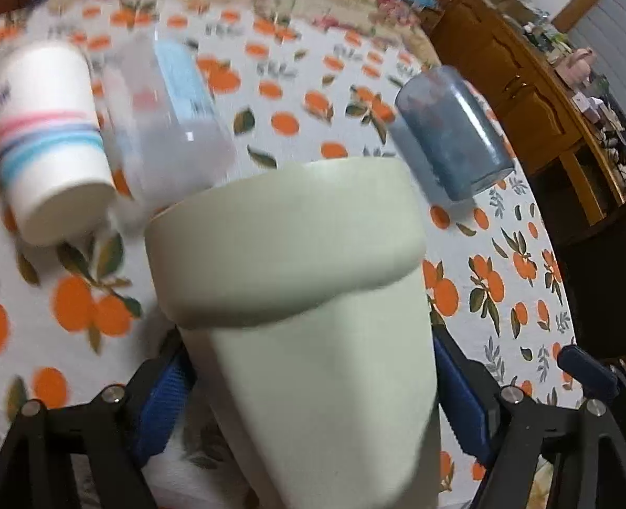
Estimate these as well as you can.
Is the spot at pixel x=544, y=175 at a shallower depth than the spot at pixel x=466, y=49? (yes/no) yes
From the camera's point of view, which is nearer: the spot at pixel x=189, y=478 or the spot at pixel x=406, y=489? The spot at pixel x=406, y=489 is closest.
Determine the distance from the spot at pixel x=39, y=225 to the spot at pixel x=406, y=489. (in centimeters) Roughly 17.0 cm in a straight line.
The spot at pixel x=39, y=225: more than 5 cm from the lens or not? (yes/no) yes
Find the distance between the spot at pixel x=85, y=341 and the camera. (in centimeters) Somewhere near 11.9 cm.
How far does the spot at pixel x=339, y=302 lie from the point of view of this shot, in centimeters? Looks like 7.4 cm.
